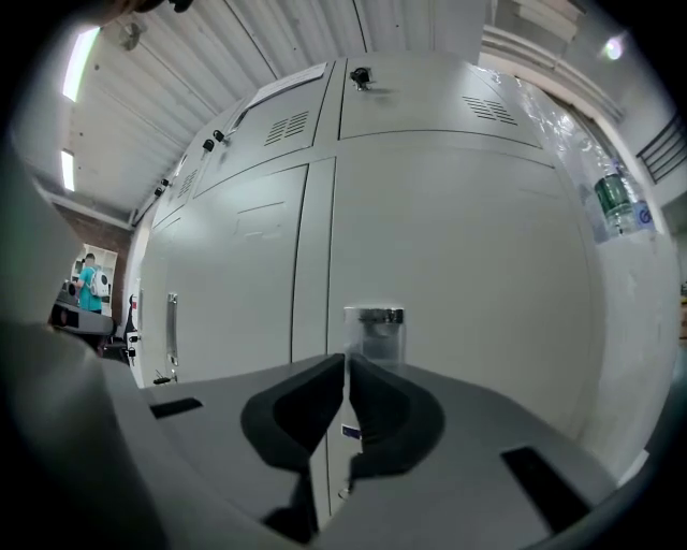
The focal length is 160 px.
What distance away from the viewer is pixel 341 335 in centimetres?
11.2

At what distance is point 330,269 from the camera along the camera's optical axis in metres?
0.124

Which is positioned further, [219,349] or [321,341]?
[219,349]

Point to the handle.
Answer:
[375,329]

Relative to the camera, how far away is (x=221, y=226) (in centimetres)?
17.2

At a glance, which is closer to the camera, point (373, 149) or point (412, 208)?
point (412, 208)

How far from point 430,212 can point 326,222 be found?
84mm

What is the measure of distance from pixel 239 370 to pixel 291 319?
0.267 feet

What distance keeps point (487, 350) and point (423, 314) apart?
55 mm

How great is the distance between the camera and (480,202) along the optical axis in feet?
0.340

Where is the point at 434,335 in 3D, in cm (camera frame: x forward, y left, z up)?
(9.7, -5.9, -4.1)

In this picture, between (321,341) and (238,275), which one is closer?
(321,341)

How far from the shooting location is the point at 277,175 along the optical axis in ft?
0.531

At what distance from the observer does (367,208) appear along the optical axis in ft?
0.413

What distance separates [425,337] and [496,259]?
0.258ft

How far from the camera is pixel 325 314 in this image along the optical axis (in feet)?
0.387

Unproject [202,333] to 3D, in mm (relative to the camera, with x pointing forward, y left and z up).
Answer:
(149, 170, -70)

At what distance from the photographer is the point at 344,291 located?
11.8cm
